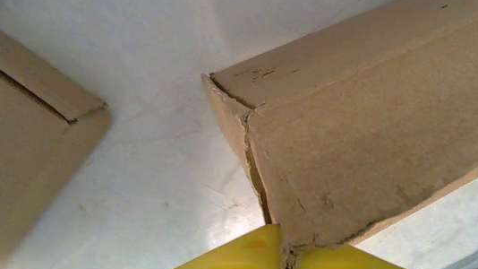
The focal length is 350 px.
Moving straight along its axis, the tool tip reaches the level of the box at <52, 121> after 10.7 cm.
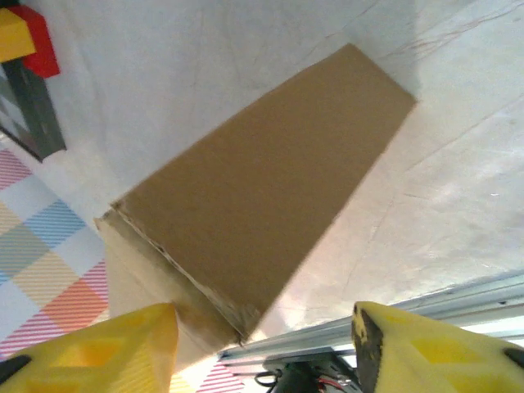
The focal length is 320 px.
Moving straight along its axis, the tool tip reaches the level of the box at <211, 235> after 1.0 cm.
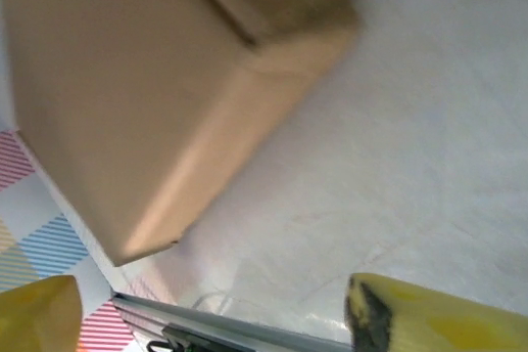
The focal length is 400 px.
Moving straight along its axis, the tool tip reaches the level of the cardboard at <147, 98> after 9.1 cm.
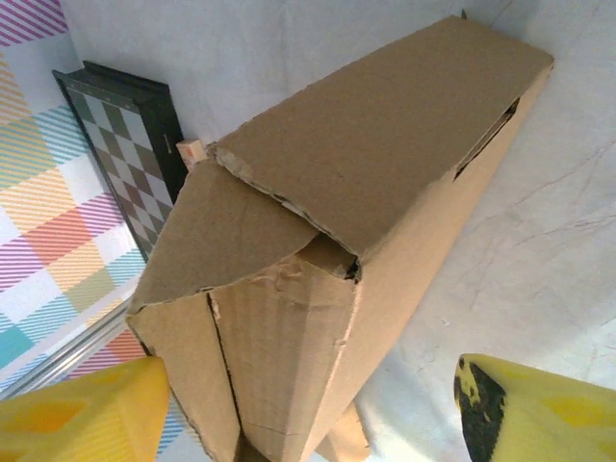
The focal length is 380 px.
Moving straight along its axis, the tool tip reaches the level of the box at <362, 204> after 2.1 cm.
